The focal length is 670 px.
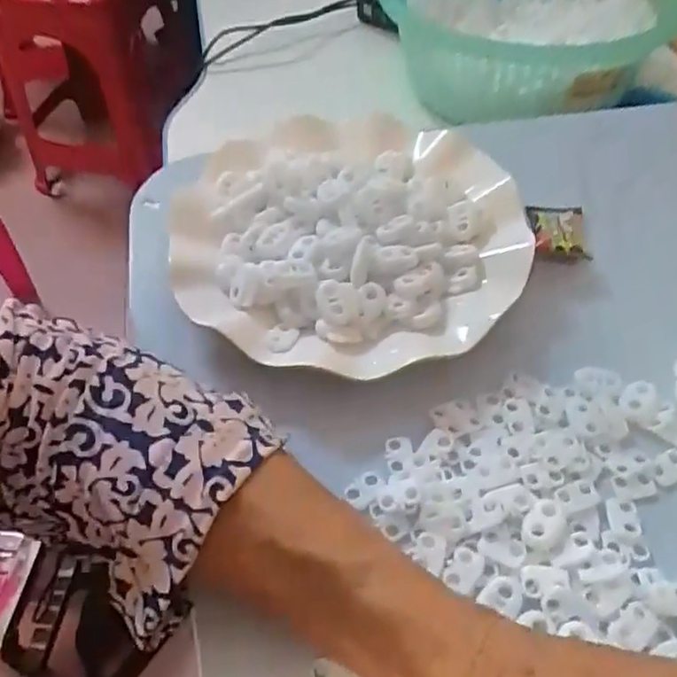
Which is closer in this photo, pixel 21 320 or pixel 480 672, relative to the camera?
pixel 480 672

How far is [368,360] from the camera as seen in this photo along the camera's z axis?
0.32 meters

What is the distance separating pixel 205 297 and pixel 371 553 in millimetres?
168

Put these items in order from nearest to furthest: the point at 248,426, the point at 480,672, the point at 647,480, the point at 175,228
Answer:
the point at 480,672
the point at 248,426
the point at 647,480
the point at 175,228

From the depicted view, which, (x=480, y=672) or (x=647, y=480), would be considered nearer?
(x=480, y=672)

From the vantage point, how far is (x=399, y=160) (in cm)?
39.8

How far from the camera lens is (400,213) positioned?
35.5 centimetres

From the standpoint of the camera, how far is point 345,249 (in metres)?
0.34

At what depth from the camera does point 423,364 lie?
301 millimetres

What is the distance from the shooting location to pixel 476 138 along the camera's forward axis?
421mm

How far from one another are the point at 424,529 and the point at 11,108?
191.8cm

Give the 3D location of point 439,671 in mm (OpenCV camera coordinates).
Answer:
(28, 93, 188)

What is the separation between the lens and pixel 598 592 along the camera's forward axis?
259mm

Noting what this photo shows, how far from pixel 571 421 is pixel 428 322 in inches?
3.10

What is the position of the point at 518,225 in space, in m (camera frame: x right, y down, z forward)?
(0.097, -0.061, 0.364)

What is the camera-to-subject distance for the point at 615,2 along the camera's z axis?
0.58 m

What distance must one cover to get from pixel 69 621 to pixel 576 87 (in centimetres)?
103.7

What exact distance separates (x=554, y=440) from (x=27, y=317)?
0.23 meters

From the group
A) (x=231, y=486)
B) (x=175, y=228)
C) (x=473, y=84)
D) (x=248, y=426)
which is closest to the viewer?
(x=231, y=486)

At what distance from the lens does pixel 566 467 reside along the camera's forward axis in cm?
29.0

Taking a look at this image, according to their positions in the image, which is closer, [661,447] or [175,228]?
[661,447]

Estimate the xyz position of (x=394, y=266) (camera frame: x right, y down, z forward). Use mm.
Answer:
(28, -36, 334)
